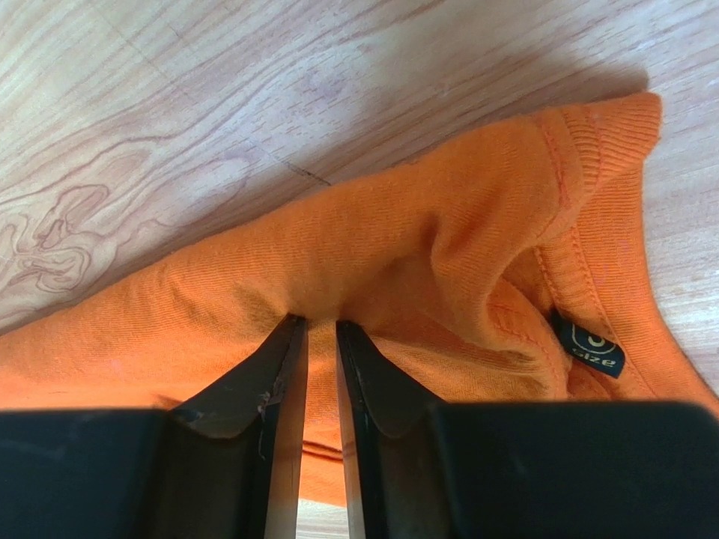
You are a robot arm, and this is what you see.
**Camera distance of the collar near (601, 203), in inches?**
The camera is 4.3 inches from the collar near (601, 203).

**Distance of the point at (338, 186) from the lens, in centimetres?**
11.9 centimetres, roughly.

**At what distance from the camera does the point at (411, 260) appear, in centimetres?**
Maybe 12.3 centimetres.

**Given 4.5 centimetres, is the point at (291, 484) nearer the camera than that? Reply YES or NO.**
NO

